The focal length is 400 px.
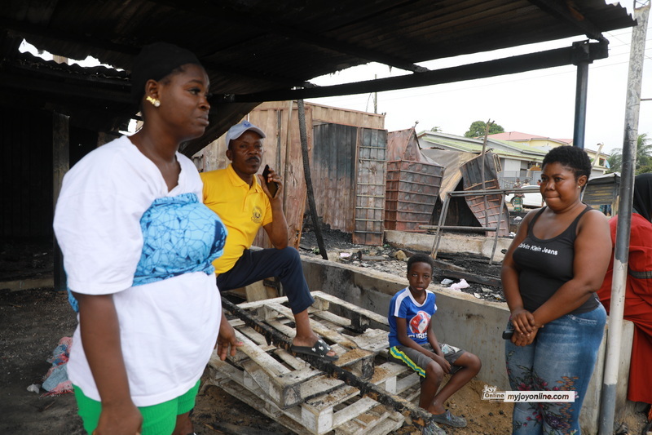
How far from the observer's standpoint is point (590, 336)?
6.77 feet

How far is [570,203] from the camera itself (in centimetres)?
213

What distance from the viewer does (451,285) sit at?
6.54 meters

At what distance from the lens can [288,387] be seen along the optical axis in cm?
243

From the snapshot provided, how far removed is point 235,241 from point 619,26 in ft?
8.38

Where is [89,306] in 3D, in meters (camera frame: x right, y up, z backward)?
(-0.61, -0.23, -1.02)

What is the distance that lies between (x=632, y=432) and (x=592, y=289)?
1894 mm

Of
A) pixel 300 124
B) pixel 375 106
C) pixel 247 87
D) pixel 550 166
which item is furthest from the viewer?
pixel 375 106

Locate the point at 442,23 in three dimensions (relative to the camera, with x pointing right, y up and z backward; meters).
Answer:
(0.71, 1.19, -2.43)

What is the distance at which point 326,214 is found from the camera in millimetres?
11656

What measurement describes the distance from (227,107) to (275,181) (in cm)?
223

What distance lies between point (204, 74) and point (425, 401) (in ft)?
8.83

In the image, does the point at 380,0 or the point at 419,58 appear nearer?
the point at 380,0

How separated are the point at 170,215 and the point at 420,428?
1.87 meters

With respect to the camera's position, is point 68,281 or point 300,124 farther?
point 300,124

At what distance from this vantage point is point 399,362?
3.11m

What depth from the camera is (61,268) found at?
5852mm

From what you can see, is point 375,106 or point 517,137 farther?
point 517,137

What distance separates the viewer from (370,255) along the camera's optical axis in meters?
9.38

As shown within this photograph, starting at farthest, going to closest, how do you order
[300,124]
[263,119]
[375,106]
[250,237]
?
[375,106]
[263,119]
[300,124]
[250,237]

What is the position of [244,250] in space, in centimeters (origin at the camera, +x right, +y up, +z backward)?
(-59, -24, -290)

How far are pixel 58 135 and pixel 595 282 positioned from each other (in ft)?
21.7

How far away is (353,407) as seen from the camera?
2670 mm
